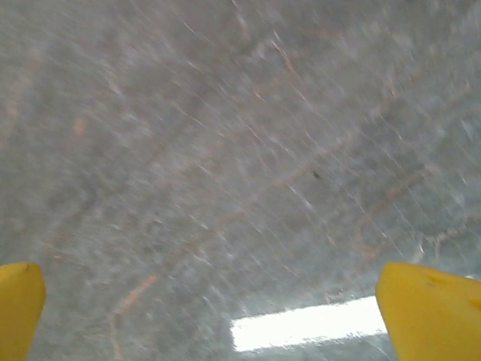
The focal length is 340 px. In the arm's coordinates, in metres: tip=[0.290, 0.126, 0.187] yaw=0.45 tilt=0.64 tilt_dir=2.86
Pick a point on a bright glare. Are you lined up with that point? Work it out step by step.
Bright glare: at (353, 318)
Spot straight below the gripper: (323, 191)
Offset right in the picture ≈ 0.022 m
Offset up in the picture ≈ -0.090 m
Picture right, in the arm's axes = (cos(yaw), sin(yaw)) = (cos(0.45), sin(0.45)) = (0.900, 0.435)
Picture up, in the arm's axes = (-sin(yaw), cos(yaw)) = (-0.435, 0.900)
Move = offset right * picture right + offset up * picture up = 0.022 * (0.900, 0.435) + (-0.090) * (-0.435, 0.900) = (0.059, -0.071) m
Target = tip + move = (0.290, 0.126) + (0.059, -0.071) = (0.349, 0.055) m
Distance to move = sqrt(0.059^2 + (-0.071)^2) = 0.092 m
Lined up (within 0.02 m)? 0.092 >= 0.02, so no
